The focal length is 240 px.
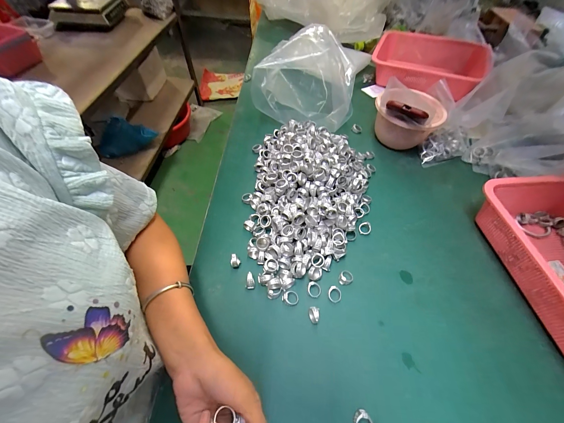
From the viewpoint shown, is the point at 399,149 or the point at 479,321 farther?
the point at 399,149

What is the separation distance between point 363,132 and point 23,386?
64.9 centimetres

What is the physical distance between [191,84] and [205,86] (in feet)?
1.386

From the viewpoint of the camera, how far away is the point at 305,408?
0.956 feet

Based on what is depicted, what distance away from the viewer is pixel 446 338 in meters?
0.341

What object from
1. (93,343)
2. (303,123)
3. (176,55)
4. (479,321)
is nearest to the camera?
(93,343)

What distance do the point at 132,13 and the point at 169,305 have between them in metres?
1.778

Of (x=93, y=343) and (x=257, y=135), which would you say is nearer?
(x=93, y=343)

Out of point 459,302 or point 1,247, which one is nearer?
point 1,247

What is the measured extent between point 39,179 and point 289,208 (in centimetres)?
29.4

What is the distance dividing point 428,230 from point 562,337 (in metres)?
0.218

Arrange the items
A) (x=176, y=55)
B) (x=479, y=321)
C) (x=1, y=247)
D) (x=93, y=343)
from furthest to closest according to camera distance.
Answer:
1. (x=176, y=55)
2. (x=479, y=321)
3. (x=93, y=343)
4. (x=1, y=247)

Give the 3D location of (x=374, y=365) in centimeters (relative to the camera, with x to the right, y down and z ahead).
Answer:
(12.3, 20.5, 31.9)

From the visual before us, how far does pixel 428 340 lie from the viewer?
0.337m

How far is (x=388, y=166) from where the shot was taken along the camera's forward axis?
553 mm

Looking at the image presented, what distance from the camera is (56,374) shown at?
152mm

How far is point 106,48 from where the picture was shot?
3.740ft

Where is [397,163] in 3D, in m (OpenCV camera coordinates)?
(0.267, -0.111, 0.558)

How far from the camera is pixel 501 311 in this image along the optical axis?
0.379m

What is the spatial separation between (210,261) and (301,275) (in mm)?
149

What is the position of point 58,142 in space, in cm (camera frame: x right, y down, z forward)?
(-17.9, -5.6, 19.3)

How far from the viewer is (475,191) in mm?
511

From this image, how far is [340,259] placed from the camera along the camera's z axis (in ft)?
1.316
